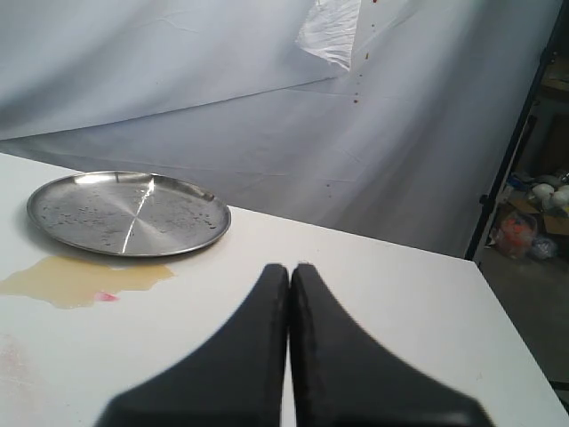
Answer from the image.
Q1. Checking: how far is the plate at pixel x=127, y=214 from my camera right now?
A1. 623mm.

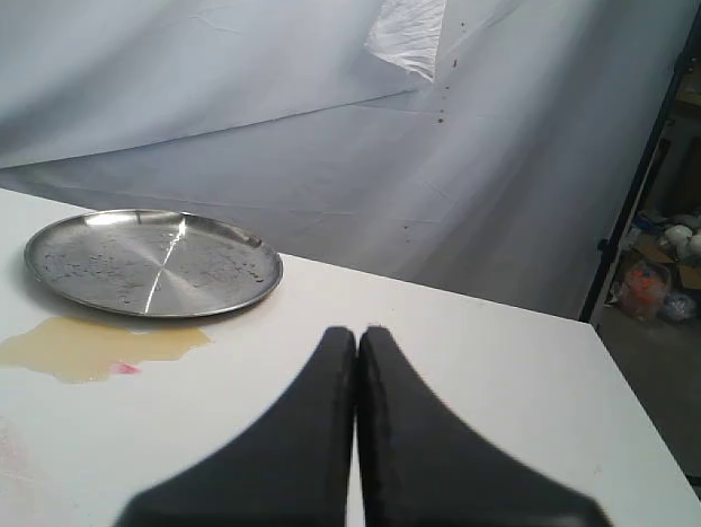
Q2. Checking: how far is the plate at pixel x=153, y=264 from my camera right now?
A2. 625mm.

